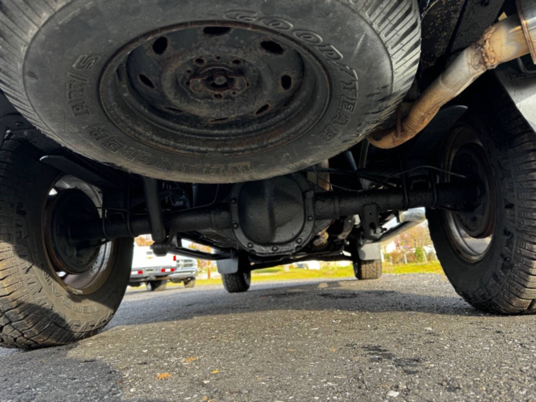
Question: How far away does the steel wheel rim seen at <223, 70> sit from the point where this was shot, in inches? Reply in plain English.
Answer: The steel wheel rim seen at <223, 70> sits 45.1 inches from the camera.

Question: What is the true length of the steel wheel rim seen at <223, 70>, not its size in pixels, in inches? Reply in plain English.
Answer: Measured end to end, the steel wheel rim seen at <223, 70> is approximately 19.7 inches.

